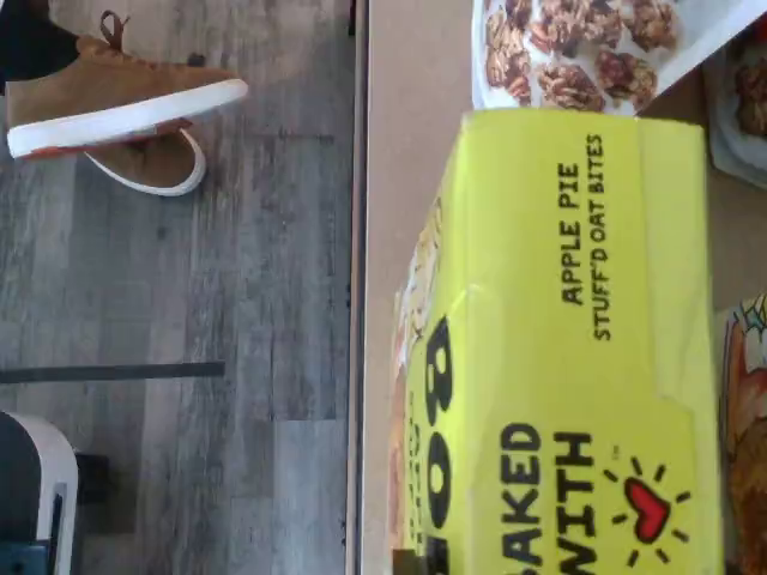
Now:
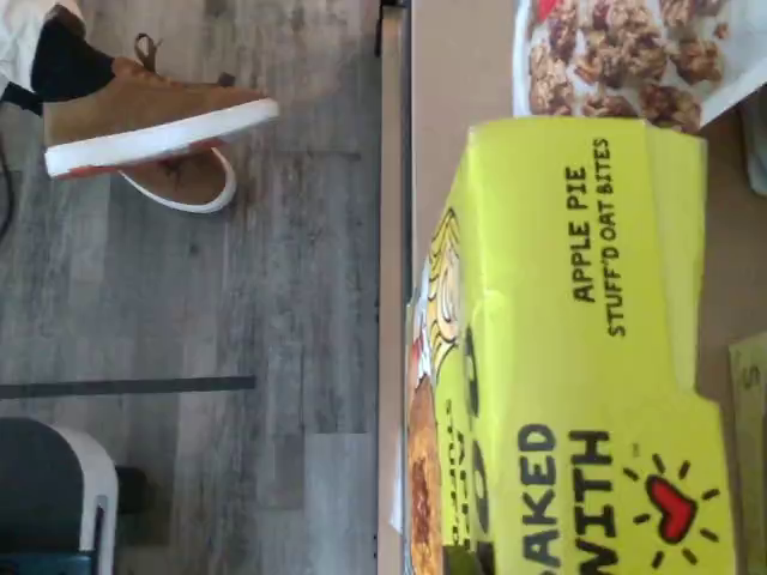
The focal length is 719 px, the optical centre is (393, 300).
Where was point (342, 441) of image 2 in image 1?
[312, 428]
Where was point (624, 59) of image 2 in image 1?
[579, 25]
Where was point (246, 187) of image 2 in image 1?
[216, 170]
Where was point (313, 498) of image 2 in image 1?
[282, 486]
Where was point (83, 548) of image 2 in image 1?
[40, 537]
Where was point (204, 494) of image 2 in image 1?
[171, 481]
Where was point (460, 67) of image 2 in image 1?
[418, 38]
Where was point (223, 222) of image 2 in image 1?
[192, 205]
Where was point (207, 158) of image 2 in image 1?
[176, 140]
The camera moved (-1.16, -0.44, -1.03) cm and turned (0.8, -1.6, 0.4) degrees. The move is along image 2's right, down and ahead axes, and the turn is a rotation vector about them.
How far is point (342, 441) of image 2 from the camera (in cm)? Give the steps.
Match in image 1: (312, 428)
Lens distortion: small
With the camera's turn undone = (312, 428) rotated by (-0.8, 1.6, -0.4) degrees = (333, 439)
Parallax in x = 333 - 342 = -9 px, too small to triangulate
Depth by eye ≈ 100.5 cm
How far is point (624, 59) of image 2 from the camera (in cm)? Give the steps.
Match in image 1: (579, 25)
Lens distortion: small
With the camera's turn undone = (579, 25) rotated by (-0.8, 1.6, -0.4) degrees = (598, 33)
Parallax in x = 598 - 624 = -26 px
Pixels from centre = 598 - 393 = 205 px
Depth = (focal length × move right - pixels from centre × move ahead) / parallax = (719 × (-1.16) - 205 × (-1.03)) / (-26) = (-834.04 - (-211.15)) / (-26) = -622.89 / (-26) = 24.0 cm
